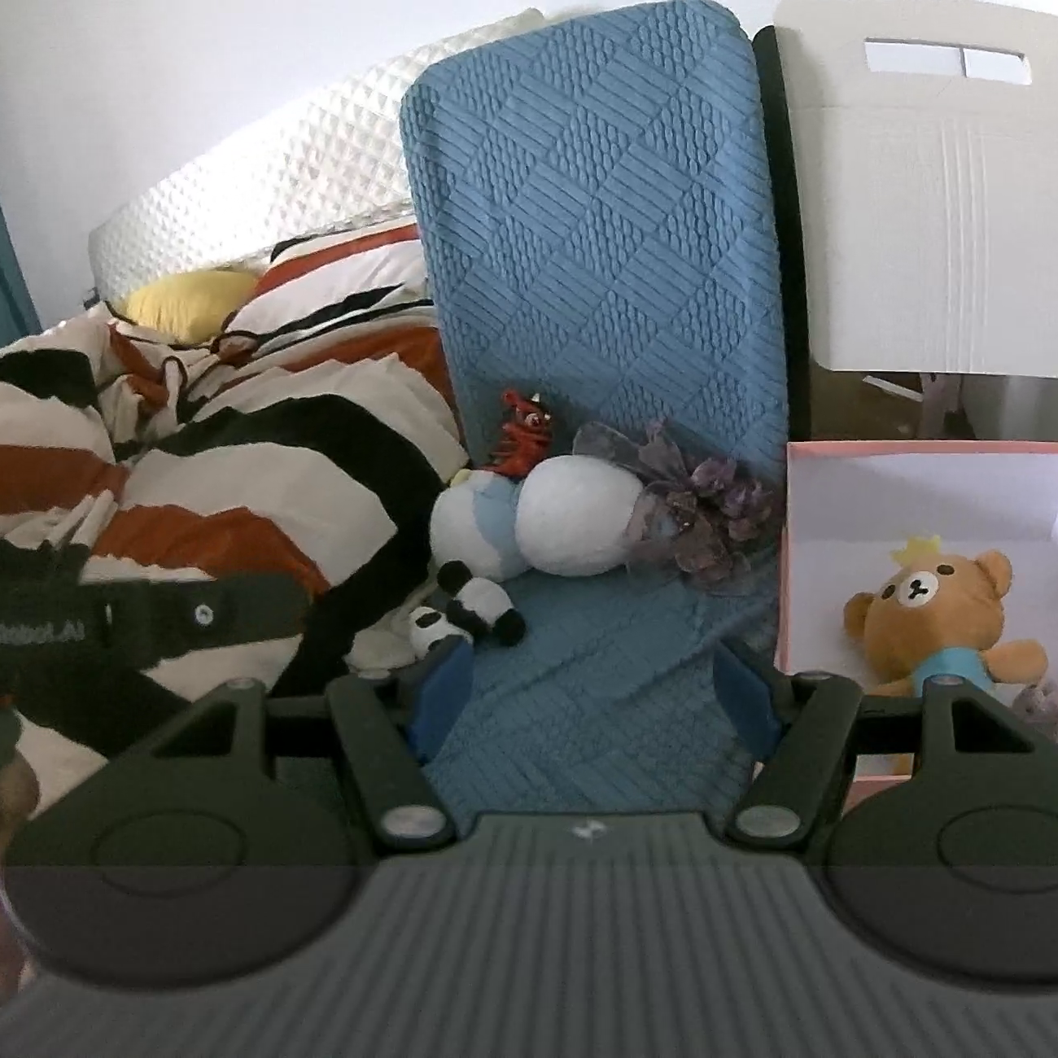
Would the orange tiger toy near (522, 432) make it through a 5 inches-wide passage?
yes
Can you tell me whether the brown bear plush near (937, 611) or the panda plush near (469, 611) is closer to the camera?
the brown bear plush
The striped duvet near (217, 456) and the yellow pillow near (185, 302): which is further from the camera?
the yellow pillow
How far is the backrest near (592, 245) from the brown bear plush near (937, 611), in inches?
15.7 inches
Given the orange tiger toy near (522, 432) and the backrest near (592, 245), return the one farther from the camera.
the orange tiger toy
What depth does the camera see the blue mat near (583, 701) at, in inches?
17.6 inches
